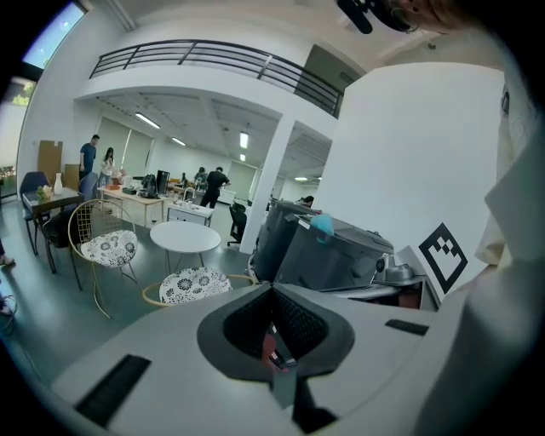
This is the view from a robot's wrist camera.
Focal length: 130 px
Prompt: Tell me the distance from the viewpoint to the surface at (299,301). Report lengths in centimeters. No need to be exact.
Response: 7

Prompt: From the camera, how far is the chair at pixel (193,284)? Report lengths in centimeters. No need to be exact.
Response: 67

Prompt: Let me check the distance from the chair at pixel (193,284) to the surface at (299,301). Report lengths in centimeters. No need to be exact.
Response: 85

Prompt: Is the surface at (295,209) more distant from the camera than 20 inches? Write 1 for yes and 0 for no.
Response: 1

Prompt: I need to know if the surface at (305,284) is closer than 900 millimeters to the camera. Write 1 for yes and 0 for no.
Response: 1

